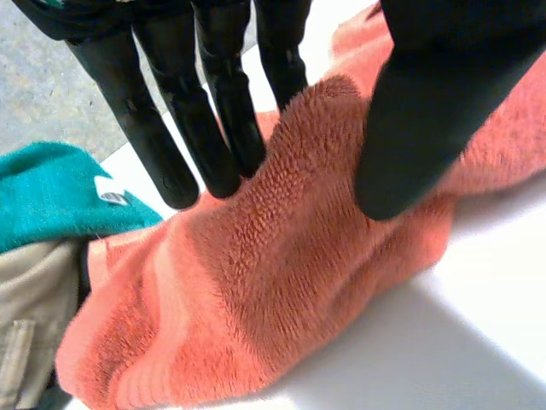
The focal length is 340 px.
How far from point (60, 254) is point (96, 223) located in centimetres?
3.5

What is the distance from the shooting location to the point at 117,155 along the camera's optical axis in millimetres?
678

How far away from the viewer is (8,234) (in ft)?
0.801

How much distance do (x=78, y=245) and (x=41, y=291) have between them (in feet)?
0.152

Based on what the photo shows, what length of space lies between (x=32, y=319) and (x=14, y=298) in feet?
0.063

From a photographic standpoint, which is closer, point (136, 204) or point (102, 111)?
point (136, 204)

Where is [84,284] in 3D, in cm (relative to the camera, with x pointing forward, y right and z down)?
(27.4, -15.6, 6.3)

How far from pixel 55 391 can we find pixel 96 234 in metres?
0.118

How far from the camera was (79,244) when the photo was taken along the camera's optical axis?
270mm

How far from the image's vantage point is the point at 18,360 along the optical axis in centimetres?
20.8

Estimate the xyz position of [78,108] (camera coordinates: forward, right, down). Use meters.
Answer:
(0.647, -0.381, -0.194)

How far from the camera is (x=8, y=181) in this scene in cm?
30.1

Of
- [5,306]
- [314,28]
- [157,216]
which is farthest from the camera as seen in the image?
[314,28]

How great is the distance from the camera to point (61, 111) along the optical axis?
0.639 m

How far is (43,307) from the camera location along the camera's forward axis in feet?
0.767

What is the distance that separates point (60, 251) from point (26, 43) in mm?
528

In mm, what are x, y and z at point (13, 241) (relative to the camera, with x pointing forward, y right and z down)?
(241, -189, 24)

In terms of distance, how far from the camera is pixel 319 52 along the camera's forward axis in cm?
52.9

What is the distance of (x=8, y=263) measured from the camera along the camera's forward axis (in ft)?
0.746

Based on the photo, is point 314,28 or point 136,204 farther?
point 314,28

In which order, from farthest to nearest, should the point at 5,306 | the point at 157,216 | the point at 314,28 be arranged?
1. the point at 314,28
2. the point at 157,216
3. the point at 5,306

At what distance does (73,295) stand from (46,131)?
0.517 meters
